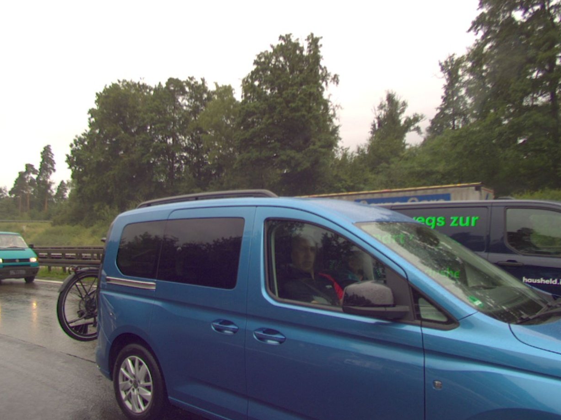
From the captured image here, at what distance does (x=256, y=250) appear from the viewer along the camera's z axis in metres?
3.32

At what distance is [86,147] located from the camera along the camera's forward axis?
251 ft

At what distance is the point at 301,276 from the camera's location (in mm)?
3691

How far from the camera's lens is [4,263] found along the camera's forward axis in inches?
605

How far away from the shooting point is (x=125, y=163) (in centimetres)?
6933

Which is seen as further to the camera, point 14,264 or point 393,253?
point 14,264

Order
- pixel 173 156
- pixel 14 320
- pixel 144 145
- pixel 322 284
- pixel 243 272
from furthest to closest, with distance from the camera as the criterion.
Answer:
pixel 173 156 → pixel 144 145 → pixel 14 320 → pixel 322 284 → pixel 243 272

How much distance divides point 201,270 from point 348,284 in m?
1.41

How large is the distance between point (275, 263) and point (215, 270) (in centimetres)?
51

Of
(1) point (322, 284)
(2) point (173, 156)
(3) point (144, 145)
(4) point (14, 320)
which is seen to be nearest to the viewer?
(1) point (322, 284)

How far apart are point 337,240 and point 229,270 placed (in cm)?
88

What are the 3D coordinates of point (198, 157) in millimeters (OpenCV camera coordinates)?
(-12040, -7539, 66911)

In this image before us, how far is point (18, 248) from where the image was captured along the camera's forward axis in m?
16.4

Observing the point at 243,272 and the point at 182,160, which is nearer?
the point at 243,272

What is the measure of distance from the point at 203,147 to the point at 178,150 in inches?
392

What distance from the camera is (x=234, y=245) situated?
3.20 m

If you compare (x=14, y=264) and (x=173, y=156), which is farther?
(x=173, y=156)

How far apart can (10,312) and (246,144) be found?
1552 inches

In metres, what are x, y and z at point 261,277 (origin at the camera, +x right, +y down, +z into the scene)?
(-0.14, 0.47, 3.30)

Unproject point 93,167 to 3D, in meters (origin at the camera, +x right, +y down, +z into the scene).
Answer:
(-30.80, -6.97, 72.91)

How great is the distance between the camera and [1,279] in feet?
50.1

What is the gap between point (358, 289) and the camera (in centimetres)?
395

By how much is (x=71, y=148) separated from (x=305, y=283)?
82.0 metres
